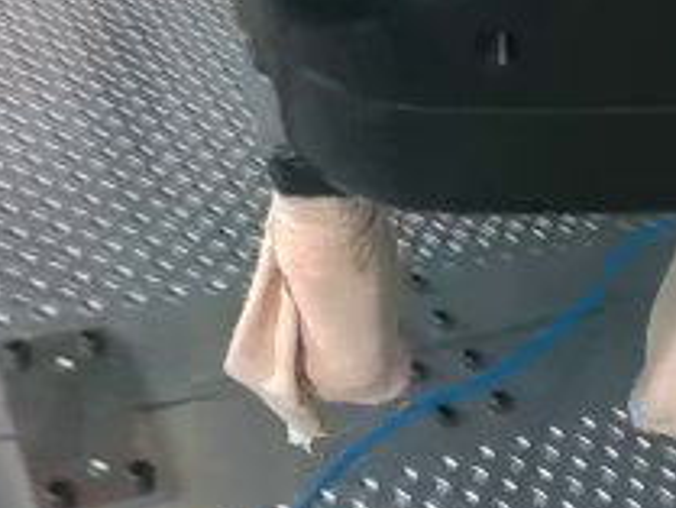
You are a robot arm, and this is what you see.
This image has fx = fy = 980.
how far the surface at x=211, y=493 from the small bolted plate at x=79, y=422 About 0.063 metres.
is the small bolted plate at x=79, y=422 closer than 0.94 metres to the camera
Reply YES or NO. YES.
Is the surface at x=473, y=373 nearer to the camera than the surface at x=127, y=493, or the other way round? The surface at x=127, y=493.
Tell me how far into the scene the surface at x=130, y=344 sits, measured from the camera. About 0.469 metres.
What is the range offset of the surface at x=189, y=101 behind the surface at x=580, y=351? About 0.129 metres.
